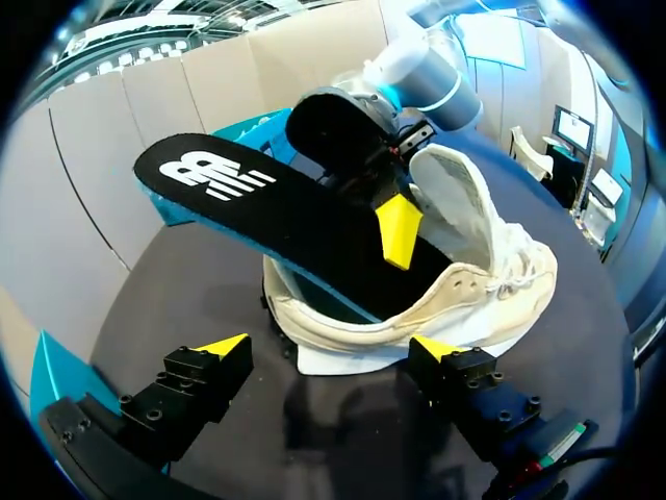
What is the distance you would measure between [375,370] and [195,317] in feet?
0.76

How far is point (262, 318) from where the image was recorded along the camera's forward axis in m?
0.23

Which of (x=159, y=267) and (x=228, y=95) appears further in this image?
(x=228, y=95)

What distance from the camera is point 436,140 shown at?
53.5 cm

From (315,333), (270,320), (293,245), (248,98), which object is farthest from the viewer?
(248,98)

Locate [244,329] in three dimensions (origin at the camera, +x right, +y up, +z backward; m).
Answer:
(-0.097, -0.083, -0.224)

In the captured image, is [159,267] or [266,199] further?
[159,267]

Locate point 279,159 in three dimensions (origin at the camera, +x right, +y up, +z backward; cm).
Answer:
(-12.2, 22.6, -47.7)

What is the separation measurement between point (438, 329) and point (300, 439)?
143 millimetres

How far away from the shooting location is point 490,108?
129.2 cm

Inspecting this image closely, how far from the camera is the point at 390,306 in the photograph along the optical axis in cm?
11.5

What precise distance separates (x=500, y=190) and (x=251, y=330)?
0.48 metres

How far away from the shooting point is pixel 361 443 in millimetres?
128

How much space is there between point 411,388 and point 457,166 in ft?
0.56

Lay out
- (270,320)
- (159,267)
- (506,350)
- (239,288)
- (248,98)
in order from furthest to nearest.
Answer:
1. (248,98)
2. (159,267)
3. (239,288)
4. (270,320)
5. (506,350)

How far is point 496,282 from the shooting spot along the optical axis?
0.356 ft

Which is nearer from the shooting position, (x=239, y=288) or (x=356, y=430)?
(x=356, y=430)

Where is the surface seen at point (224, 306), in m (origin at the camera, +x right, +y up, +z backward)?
(-0.135, -0.065, -0.251)

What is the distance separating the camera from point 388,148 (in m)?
0.16

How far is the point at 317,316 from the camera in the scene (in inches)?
4.86

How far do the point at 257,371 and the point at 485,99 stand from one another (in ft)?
7.89

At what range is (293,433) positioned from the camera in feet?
0.46

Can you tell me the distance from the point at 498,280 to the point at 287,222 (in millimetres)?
131
